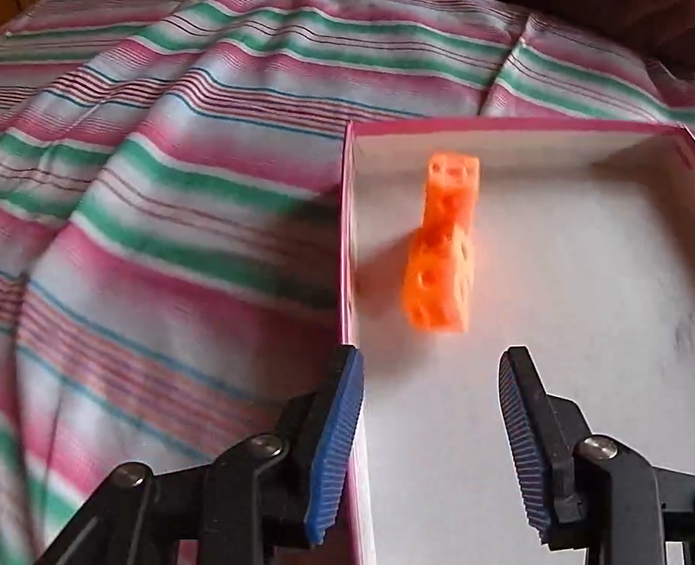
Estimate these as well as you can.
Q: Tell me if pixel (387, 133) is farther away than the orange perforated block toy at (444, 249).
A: yes
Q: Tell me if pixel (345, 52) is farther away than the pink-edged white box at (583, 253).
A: yes
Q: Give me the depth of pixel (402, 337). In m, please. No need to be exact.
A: 0.18 m
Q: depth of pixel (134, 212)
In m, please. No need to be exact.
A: 0.24 m
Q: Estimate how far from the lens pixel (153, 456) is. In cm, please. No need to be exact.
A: 17 cm
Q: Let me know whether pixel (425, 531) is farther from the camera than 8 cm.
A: yes
